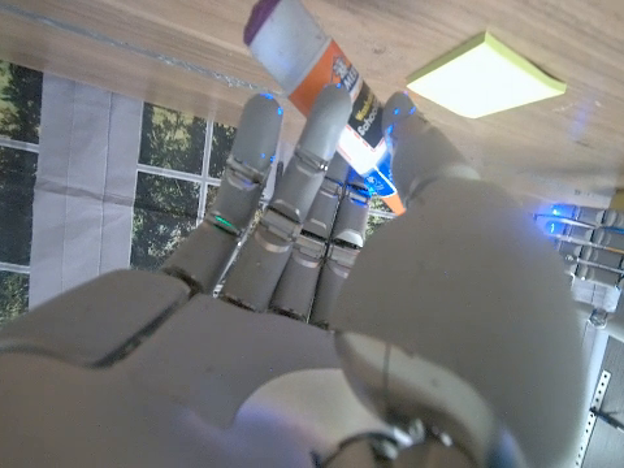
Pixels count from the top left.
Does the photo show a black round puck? no
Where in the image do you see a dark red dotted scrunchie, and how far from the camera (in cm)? I don't see the dark red dotted scrunchie anywhere in the frame.
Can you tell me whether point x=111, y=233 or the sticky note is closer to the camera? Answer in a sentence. Of point x=111, y=233 and the sticky note, the one in front from the camera's view is the sticky note.
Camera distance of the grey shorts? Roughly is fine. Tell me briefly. I can't spot any grey shorts.
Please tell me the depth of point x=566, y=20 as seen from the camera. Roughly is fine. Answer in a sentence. Seen from the camera, point x=566, y=20 lies at a depth of 13 cm.
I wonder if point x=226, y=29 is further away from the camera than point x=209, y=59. no
